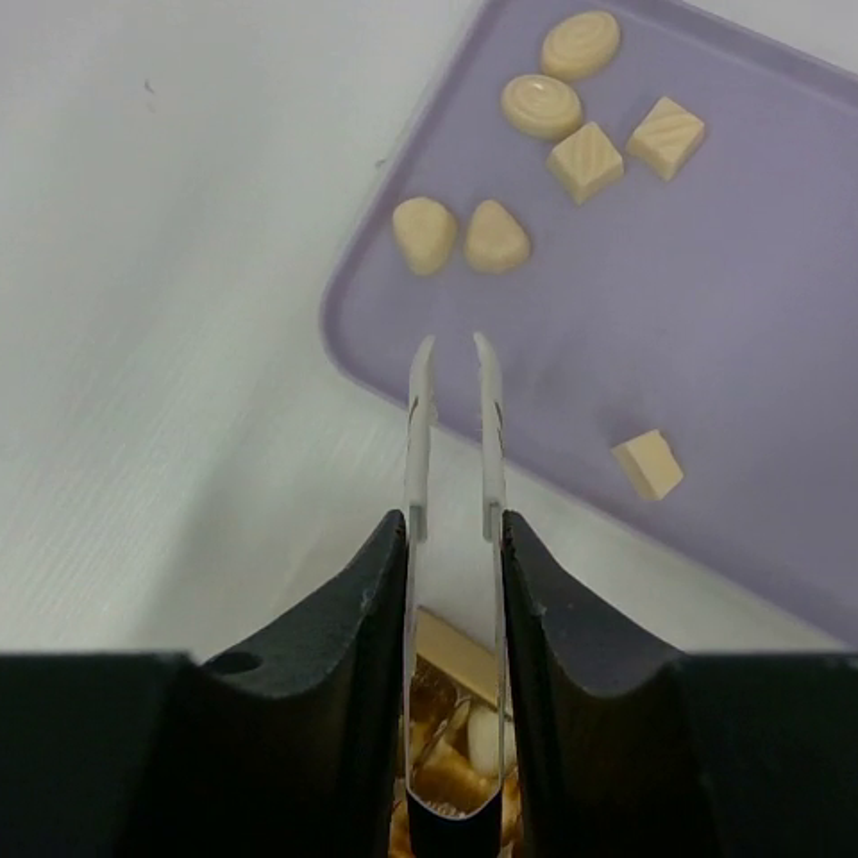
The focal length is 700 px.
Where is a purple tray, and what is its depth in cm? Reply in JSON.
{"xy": [810, 308], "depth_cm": 30.6}
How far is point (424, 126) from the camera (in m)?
0.331
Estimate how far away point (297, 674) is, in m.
0.069
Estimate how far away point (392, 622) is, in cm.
11.0
